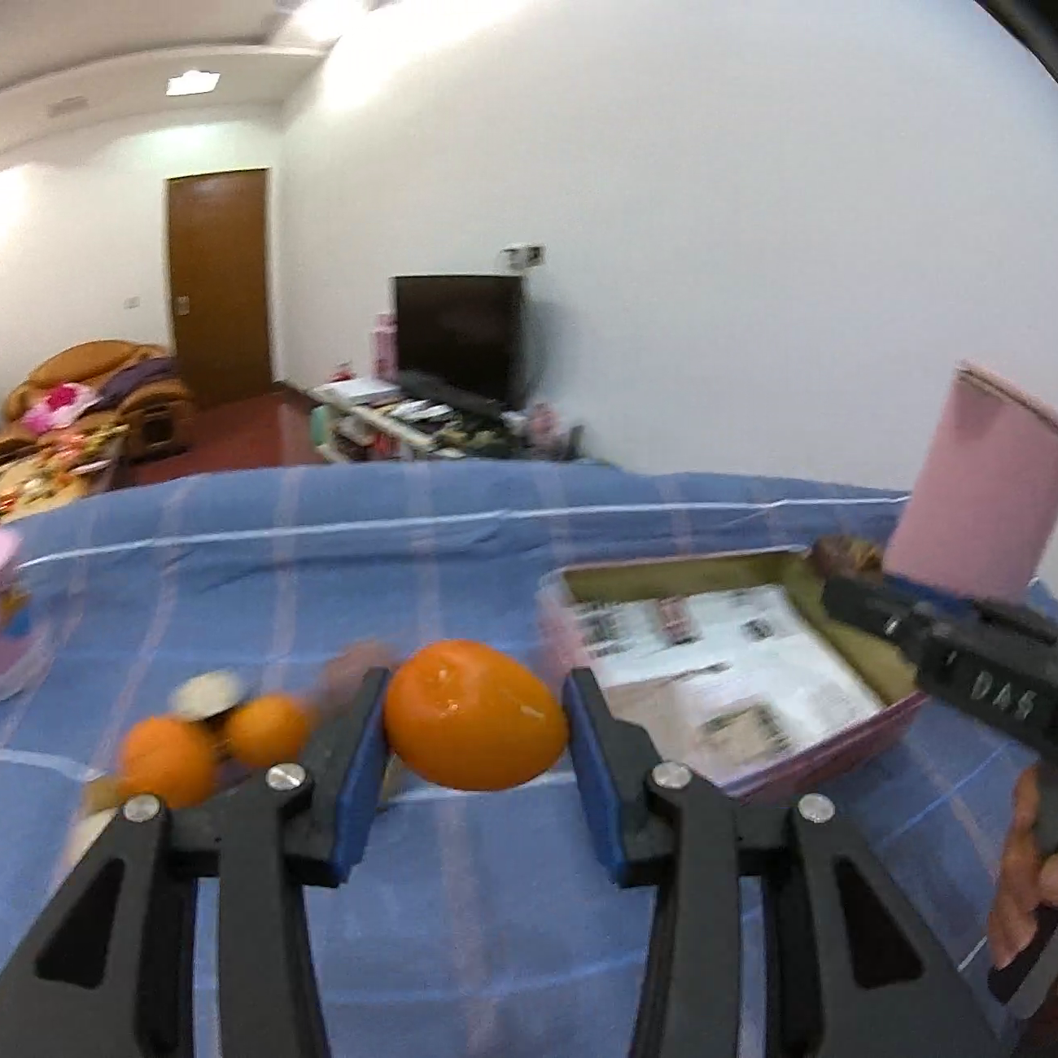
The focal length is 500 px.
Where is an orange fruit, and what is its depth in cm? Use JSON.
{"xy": [467, 718], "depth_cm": 9.8}
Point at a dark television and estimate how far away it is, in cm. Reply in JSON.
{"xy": [458, 325], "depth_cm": 163.4}
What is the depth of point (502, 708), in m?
0.100
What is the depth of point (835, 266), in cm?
73.8
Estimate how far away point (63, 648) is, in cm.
25.1
